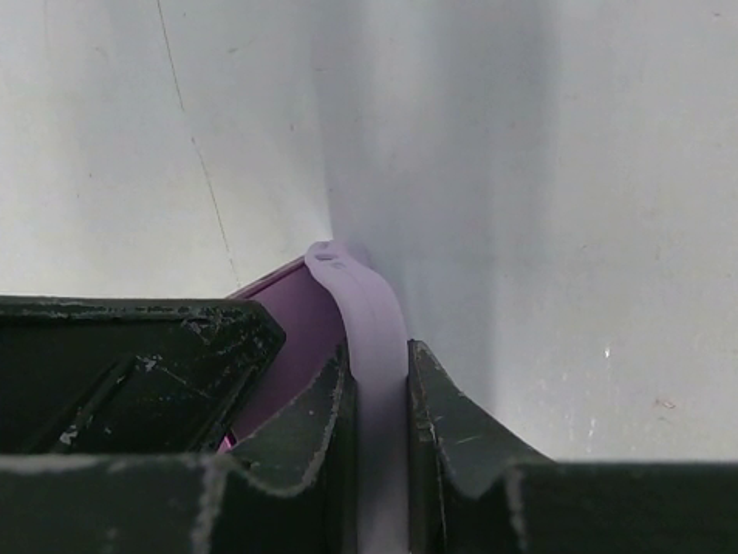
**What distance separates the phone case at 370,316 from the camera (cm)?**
Around 12.5 centimeters

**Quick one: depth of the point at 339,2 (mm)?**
Around 171 millimeters

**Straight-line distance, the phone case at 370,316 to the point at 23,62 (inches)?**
Around 7.0 inches

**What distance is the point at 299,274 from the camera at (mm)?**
Around 161 millimeters

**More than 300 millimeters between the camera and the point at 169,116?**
No

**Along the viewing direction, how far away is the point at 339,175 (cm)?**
Around 18.7 centimeters

